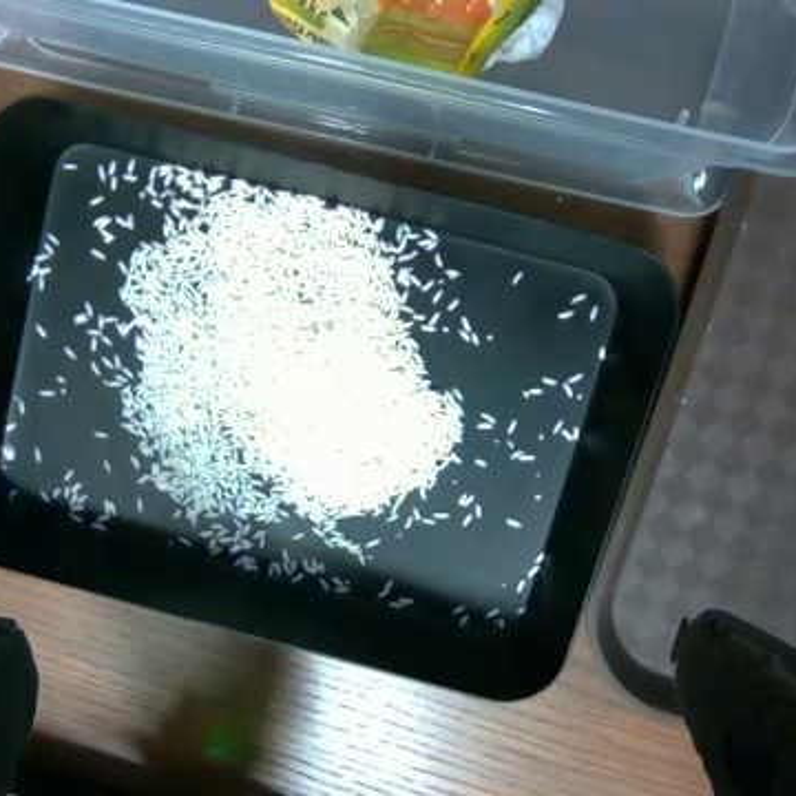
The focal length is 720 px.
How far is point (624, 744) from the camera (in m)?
0.330
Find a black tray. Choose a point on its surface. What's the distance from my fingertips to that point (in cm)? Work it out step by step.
Where the fingertips would meet: at (340, 652), depth: about 9.5 cm
Black tray: at (129, 560), depth: about 32.6 cm
Ahead = object depth - fingertip depth = 32.6 - 9.5 = 23.1 cm
Right of the fingertips: about -9.8 cm
Down from the fingertips: about 4.0 cm
Straight-line distance = sqrt(ahead^2 + right^2 + down^2) = sqrt(23.1^2 + (-9.8)^2 + 4.0^2) = 25.4 cm
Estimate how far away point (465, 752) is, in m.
0.336
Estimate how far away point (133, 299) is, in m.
0.311
